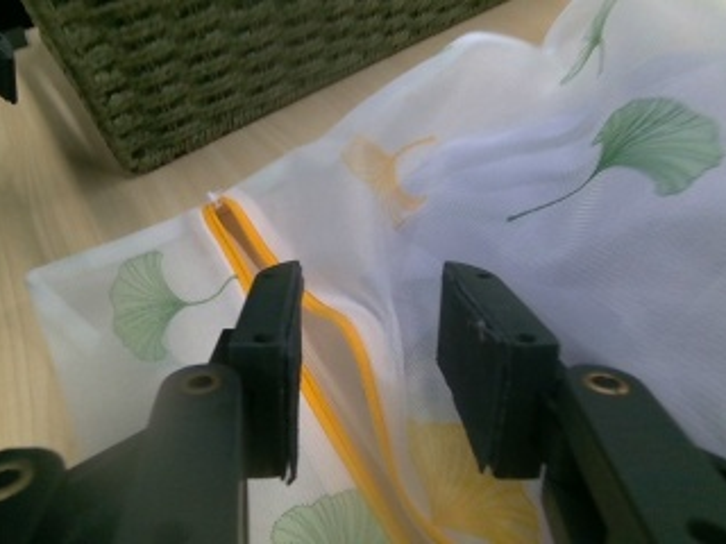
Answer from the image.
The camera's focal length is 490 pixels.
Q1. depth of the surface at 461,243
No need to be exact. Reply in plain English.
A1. Roughly 19 centimetres from the viewpoint.

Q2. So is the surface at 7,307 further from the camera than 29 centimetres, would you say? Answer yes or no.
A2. No.

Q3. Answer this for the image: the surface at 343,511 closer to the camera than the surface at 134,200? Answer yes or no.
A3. Yes.

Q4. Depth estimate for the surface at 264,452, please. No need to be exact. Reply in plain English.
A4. That's 8 centimetres.

